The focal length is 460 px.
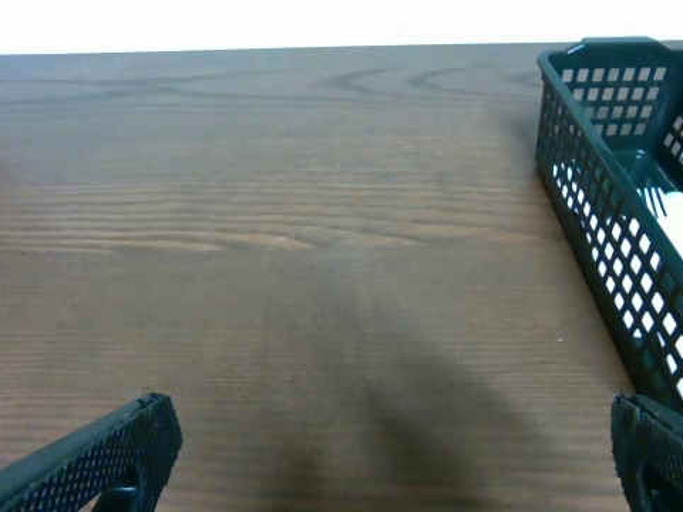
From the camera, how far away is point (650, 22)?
520 mm

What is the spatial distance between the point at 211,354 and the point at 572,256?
0.777ft

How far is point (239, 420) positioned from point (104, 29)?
53.3 centimetres

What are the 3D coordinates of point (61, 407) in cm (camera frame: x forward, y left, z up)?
(25.4, 14.5, -7.9)

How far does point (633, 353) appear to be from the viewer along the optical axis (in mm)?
227

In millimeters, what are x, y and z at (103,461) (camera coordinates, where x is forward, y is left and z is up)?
(77, 38, -33)

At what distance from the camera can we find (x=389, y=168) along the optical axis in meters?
0.38

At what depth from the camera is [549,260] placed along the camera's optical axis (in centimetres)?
29.6

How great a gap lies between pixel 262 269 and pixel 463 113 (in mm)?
256

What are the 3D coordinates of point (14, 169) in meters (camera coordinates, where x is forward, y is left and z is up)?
(0.418, 0.275, 0.073)

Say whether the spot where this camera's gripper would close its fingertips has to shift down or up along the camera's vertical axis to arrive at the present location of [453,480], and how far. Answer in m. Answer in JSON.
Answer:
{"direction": "down", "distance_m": 0.070}

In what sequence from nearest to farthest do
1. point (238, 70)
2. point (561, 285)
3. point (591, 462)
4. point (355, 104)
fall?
1. point (591, 462)
2. point (561, 285)
3. point (355, 104)
4. point (238, 70)

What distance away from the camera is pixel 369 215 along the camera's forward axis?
13.43 inches

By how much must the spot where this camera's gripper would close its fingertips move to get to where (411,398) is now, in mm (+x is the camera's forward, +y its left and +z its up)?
(143, -28, -41)

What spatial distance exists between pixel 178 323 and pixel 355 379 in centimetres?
11.4

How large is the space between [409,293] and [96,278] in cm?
20.5

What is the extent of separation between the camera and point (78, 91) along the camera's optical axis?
51.7 centimetres

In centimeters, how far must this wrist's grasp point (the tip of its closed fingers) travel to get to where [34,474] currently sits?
5.8

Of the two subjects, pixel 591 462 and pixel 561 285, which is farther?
pixel 561 285

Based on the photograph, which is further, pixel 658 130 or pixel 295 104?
pixel 295 104

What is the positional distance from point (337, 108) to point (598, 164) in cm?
27.3

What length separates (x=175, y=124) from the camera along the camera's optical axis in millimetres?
454

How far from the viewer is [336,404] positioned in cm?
24.1

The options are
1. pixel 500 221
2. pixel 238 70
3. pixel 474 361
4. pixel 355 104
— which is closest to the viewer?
pixel 474 361

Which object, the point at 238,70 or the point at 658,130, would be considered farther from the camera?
the point at 238,70

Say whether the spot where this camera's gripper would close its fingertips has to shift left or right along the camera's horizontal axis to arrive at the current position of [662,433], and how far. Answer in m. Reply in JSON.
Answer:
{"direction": "right", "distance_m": 0.045}

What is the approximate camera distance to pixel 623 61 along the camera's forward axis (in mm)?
324
